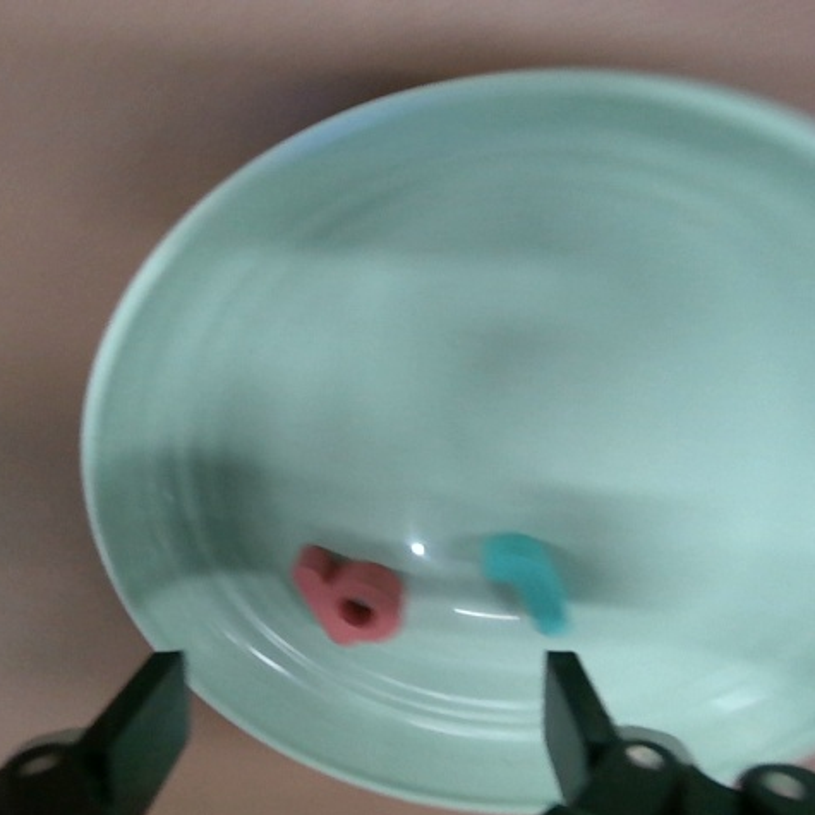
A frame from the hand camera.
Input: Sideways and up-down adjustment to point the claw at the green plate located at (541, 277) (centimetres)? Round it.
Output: right by 4, up by 9
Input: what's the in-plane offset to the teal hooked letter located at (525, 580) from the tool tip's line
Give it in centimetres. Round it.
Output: right by 4, up by 2
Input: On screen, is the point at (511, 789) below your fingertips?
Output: yes
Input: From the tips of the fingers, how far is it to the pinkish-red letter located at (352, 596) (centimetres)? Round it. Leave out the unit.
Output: 2
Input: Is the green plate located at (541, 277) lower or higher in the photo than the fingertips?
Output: higher
